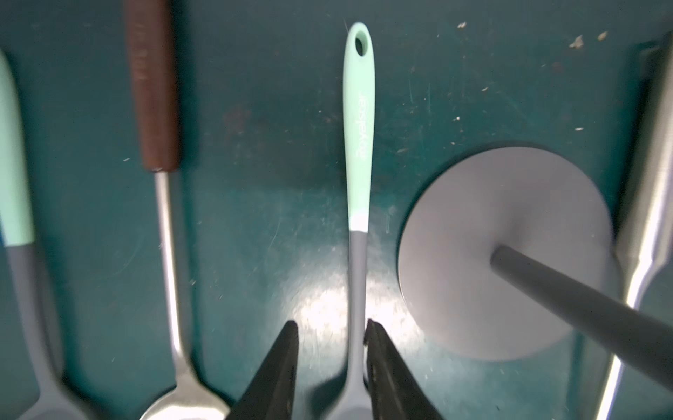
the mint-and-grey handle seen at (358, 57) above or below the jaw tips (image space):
Above.
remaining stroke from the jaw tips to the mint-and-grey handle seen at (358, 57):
3.6 in.
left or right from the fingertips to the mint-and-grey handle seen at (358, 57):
Right.
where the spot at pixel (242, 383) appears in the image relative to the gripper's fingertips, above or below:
Below.
